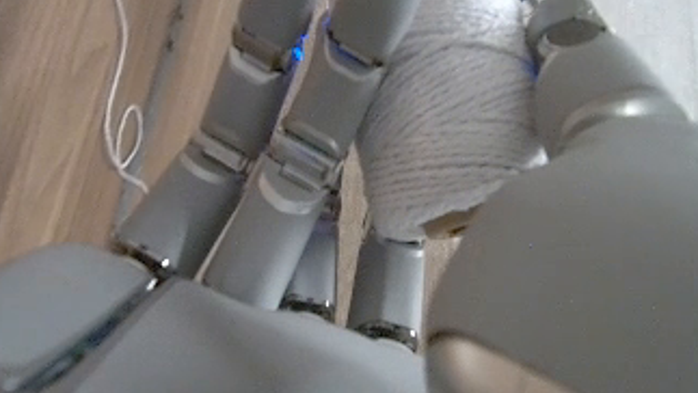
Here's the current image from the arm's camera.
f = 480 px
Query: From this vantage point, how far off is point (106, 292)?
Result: 0.068 meters
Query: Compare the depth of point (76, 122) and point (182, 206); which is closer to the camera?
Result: point (182, 206)
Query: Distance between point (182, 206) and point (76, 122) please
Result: 0.145 meters
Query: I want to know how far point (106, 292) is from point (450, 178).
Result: 0.069 meters
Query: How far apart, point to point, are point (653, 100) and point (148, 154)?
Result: 0.290 meters
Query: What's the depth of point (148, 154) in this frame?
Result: 0.307 meters
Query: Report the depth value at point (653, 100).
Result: 0.082 meters
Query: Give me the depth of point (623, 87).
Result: 0.085 meters
